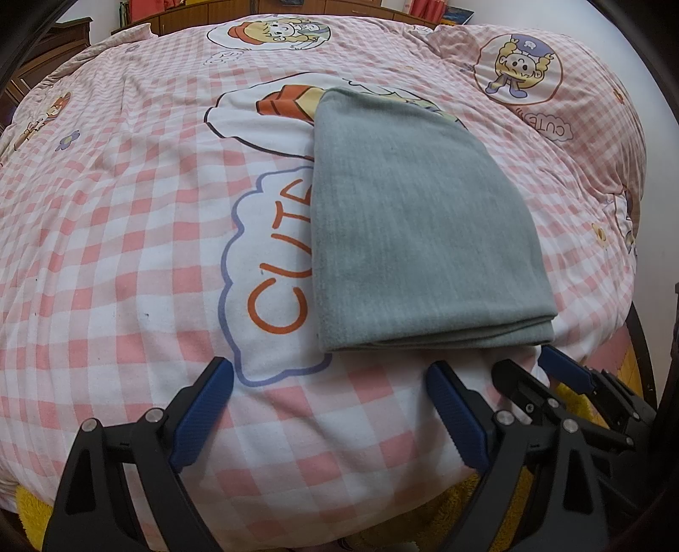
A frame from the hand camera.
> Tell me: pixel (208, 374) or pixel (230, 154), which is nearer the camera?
Pixel (208, 374), I think.
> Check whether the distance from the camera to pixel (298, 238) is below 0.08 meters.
No.
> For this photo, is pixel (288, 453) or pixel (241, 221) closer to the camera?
Pixel (288, 453), I think.
